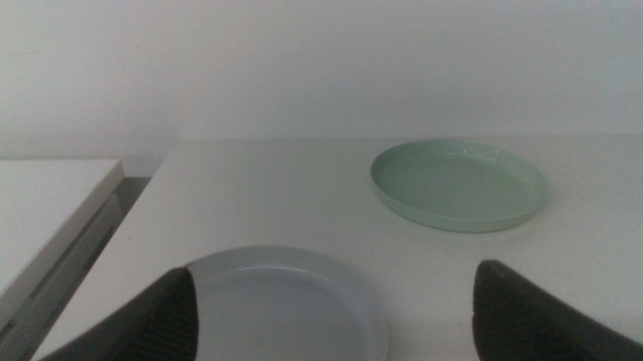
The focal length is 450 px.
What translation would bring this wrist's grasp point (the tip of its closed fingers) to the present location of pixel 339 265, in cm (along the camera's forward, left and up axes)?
(26.2, -0.7, -4.1)

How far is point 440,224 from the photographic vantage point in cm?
43.5

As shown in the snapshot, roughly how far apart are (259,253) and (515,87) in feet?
1.376

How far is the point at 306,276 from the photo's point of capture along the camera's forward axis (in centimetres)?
38.2

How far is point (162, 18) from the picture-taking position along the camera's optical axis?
55.8 centimetres

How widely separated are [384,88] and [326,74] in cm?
8.0

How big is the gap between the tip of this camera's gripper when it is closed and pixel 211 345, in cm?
23.4

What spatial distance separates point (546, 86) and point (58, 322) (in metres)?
0.605

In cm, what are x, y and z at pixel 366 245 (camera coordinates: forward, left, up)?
(42.0, -3.7, -5.8)

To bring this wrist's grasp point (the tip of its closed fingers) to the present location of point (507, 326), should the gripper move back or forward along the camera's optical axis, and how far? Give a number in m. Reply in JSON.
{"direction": "back", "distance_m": 0.020}

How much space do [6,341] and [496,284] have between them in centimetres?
40.7

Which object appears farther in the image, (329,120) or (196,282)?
(329,120)

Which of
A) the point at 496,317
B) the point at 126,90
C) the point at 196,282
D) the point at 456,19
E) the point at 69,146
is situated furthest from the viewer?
the point at 69,146

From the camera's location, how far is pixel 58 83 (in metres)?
0.599

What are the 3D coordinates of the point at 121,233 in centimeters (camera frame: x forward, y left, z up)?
(44.5, 20.0, -4.9)

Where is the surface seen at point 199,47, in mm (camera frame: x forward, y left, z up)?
(576, 160, 171)

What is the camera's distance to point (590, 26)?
565 millimetres

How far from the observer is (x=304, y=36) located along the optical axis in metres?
0.572

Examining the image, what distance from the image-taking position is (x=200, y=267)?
376mm

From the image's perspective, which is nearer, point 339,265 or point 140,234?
point 339,265

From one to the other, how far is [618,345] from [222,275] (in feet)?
1.113

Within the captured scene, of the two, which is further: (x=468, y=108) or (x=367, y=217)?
(x=468, y=108)

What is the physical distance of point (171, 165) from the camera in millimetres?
575

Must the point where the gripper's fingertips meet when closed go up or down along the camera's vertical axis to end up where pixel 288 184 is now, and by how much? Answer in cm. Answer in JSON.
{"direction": "up", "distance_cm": 2.7}

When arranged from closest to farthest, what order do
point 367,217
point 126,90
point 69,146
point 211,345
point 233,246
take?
point 211,345, point 233,246, point 367,217, point 126,90, point 69,146

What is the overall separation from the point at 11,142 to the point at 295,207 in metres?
0.449

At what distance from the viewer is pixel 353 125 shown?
2.086 ft
